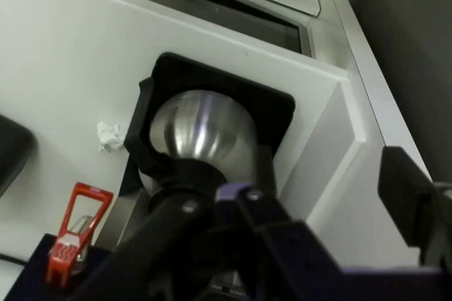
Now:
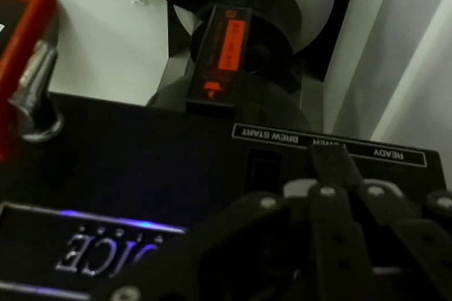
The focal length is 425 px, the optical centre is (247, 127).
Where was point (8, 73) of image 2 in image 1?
[85, 240]
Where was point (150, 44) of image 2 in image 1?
[103, 182]
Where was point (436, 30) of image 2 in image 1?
[315, 215]
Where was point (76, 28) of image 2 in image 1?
[43, 160]
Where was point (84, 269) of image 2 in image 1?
out of view
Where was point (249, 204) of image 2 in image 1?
on the gripper
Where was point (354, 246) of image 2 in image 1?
on the gripper
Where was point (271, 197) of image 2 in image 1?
on the gripper
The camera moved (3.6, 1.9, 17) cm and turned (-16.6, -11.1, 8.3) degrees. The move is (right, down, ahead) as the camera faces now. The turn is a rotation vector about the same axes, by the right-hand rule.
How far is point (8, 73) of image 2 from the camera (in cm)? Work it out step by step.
In image 1: (85, 240)
Lens distortion: small
Corrected for the turn = (85, 240) rotated by (16.6, 11.1, -8.3) degrees = (186, 126)
Parallax in x = 186 - 8 = 178 px
Pixels from centre = 186 - 247 = -61 px
Depth = (focal length * move right - pixels from centre * move ahead) / parallax = (425 * 3.6 - (-61) * 17) / 178 = (1530 - (-1037)) / 178 = 2567 / 178 = 14.4 cm
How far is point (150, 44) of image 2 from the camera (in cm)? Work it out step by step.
In image 1: (103, 182)
Lens distortion: small
Corrected for the turn = (103, 182) rotated by (16.6, 11.1, -8.3) degrees = (191, 72)
Parallax in x = 191 - 150 = 41 px
Pixels from centre = 191 - 247 = -56 px
Depth = (focal length * move right - pixels from centre * move ahead) / parallax = (425 * 3.6 - (-56) * 17) / 41 = (1530 - (-952)) / 41 = 2482 / 41 = 60.5 cm
